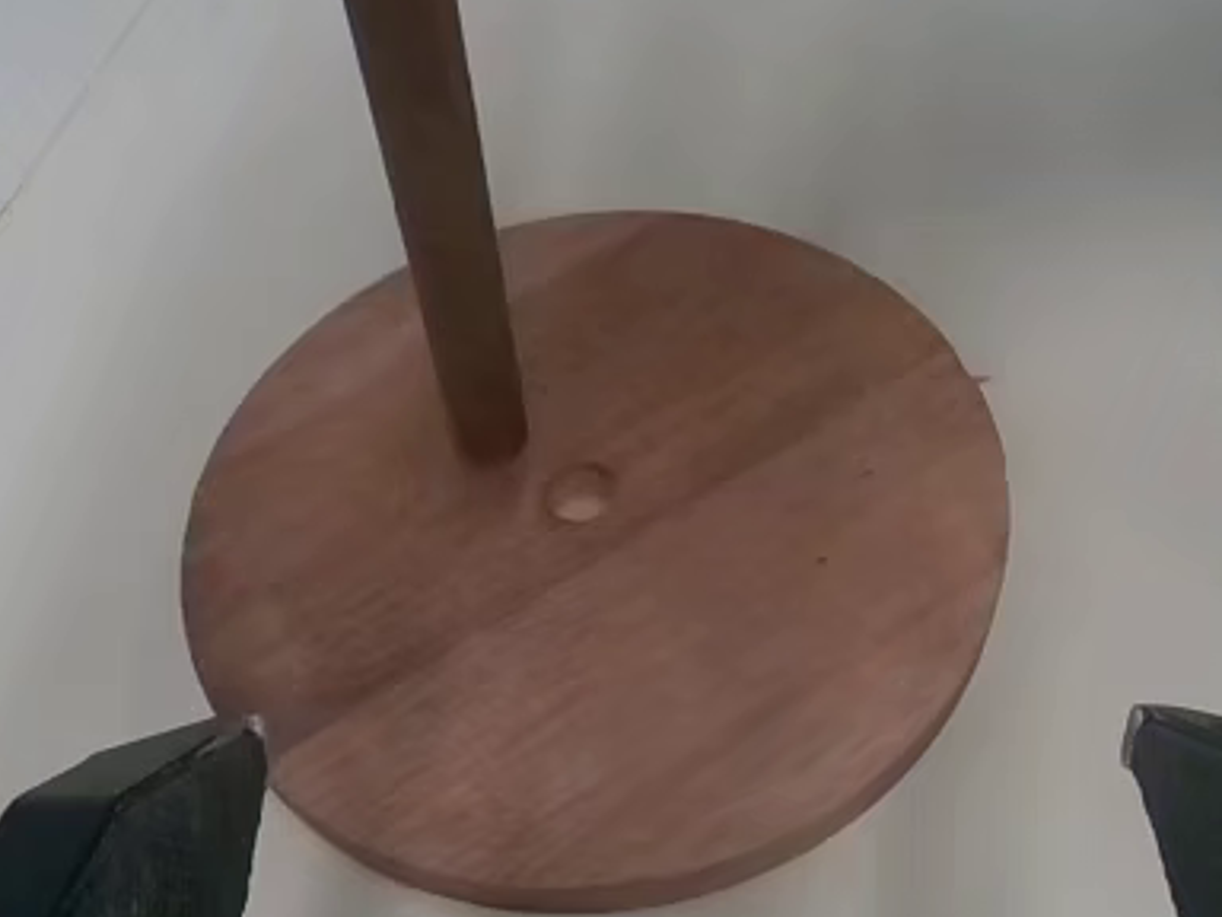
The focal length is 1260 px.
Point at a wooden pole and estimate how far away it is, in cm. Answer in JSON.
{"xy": [431, 157], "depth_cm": 16.7}
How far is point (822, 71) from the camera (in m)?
0.285
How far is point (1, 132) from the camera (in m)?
0.320
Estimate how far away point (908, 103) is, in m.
0.276
